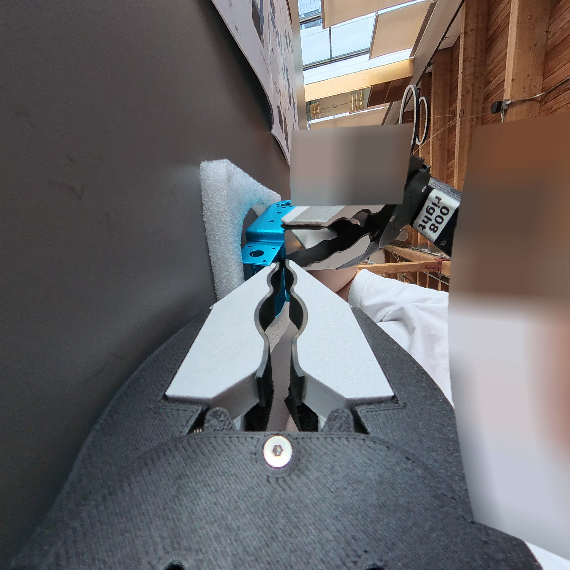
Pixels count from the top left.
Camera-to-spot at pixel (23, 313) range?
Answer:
I'd estimate 5 centimetres.
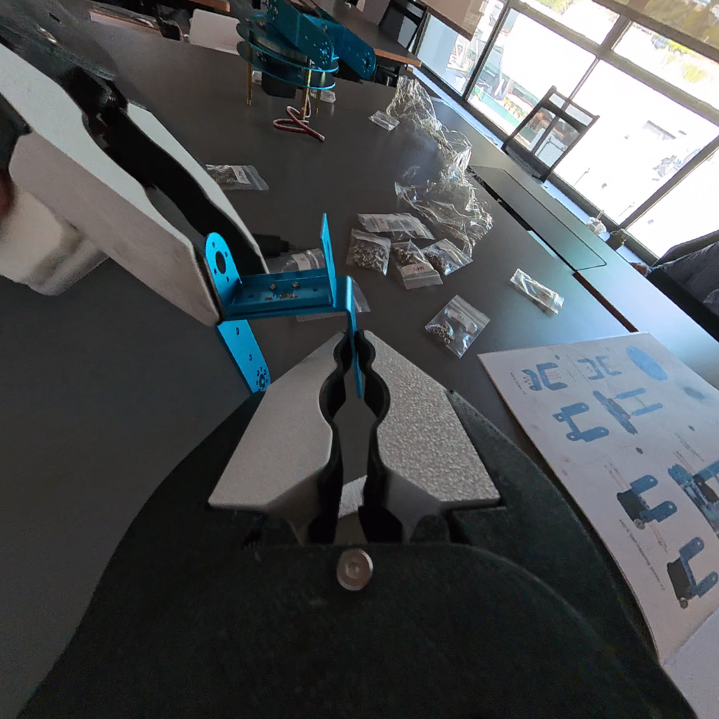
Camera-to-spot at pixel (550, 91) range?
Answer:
I'd estimate 205 centimetres.
